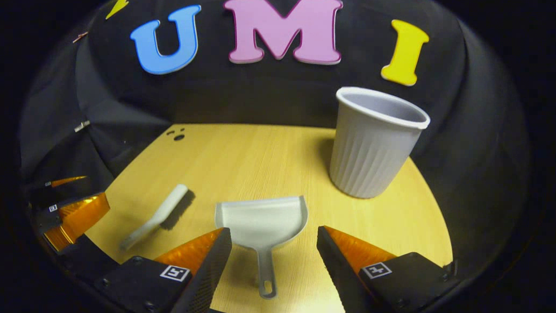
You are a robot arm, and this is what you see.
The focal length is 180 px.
What's the z-distance of the dustpan at (262, 223) from the camera, in centimetres? A rough figure will do. Write numbers in words.
Thirty-five centimetres
Estimate depth: the broom at (158, 217). Report lengths in centimetres. A rough figure will do. Write numbers in words.
Thirty centimetres
The bin at (373, 143) is how far from the camera, in centimetres? A rough figure will do. Write numbers in words.
Twenty-nine centimetres
What's the depth of point (379, 151) in this frame, in centimetres? A rough figure will do. Write numbers in words.
Twenty-nine centimetres
Point (162, 80) is how far from the camera, in centimetres? A rough figure will do. Write numbers in words.
Fifty-three centimetres
depth of point (355, 109)
Report lengths in centimetres. A rough figure will do. Write numbers in words.
Twenty-eight centimetres
